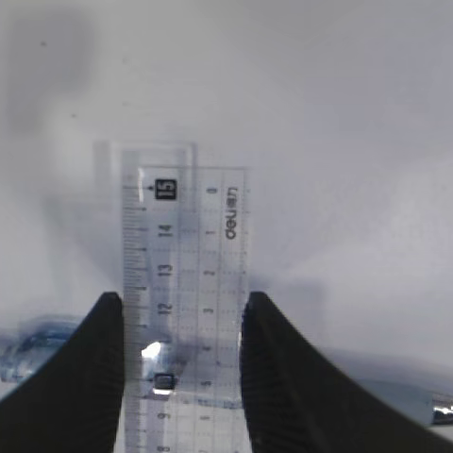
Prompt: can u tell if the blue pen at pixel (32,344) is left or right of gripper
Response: Left, that's it.

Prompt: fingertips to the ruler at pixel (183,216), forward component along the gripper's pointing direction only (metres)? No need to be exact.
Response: That'd be 0.02 metres.

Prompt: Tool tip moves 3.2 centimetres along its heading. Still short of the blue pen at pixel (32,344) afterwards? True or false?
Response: False

